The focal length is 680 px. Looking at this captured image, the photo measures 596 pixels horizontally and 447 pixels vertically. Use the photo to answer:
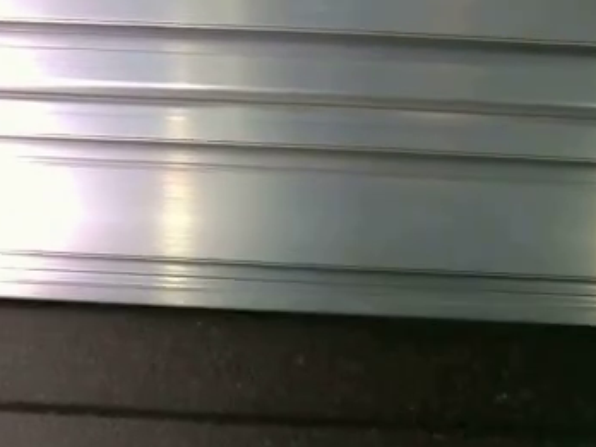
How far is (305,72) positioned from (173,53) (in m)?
0.046

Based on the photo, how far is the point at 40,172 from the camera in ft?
0.816

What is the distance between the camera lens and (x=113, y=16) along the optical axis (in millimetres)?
245

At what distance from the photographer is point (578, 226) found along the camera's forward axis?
0.228m

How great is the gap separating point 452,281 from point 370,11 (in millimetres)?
97

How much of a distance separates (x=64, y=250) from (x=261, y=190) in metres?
0.073

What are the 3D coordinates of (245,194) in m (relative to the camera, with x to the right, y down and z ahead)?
(-0.018, -0.010, 0.241)

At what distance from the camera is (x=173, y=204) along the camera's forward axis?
243 millimetres

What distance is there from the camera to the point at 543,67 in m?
0.231

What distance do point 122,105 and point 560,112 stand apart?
0.497 feet

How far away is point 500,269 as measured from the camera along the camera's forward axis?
8.99 inches

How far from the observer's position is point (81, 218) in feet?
0.809

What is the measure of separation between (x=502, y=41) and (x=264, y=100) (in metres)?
0.083

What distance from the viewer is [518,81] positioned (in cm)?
23.2

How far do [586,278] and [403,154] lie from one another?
0.247 ft

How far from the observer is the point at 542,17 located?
0.761ft

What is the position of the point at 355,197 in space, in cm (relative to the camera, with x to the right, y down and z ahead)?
(2.0, -0.9, 23.8)

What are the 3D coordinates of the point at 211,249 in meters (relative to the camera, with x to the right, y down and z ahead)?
(-0.030, 0.009, 0.239)
